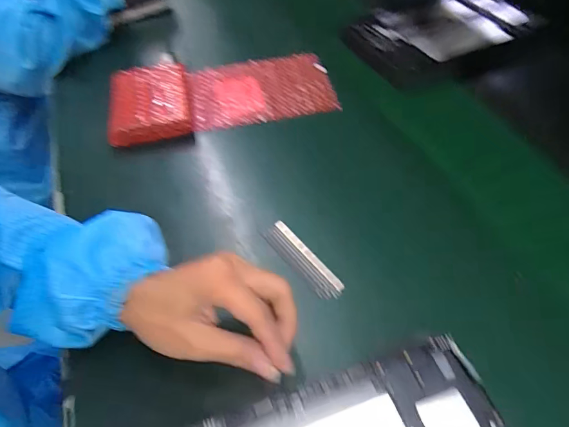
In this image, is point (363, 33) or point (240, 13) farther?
point (240, 13)

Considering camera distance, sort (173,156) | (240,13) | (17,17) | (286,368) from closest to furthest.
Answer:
(286,368), (17,17), (173,156), (240,13)

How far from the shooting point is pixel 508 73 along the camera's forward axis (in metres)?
0.553

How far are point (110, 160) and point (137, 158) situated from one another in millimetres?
44

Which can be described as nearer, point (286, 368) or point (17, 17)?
point (286, 368)

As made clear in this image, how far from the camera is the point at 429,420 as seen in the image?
255mm

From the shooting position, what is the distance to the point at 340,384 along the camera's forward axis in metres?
0.272

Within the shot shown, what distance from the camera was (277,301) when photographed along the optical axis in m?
0.266

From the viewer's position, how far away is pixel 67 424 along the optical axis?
0.279 m

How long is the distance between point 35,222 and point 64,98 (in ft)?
1.206

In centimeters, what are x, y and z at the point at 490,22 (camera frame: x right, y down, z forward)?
(27.3, -25.4, 56.7)

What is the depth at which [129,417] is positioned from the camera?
0.301 metres

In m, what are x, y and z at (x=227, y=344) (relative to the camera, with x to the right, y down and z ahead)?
(-0.036, 0.083, 0.248)

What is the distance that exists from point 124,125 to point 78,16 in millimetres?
224

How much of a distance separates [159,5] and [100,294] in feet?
1.763

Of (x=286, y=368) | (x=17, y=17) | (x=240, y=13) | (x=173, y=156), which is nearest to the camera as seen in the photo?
(x=286, y=368)

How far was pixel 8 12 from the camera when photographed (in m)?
0.494

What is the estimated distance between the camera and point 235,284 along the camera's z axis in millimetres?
249

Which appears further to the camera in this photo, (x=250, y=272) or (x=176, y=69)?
(x=176, y=69)

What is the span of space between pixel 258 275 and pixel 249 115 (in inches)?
10.34

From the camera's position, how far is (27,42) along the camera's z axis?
509mm

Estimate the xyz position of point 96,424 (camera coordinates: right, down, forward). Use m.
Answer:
(-0.145, 0.162, 0.293)

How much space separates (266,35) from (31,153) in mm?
474
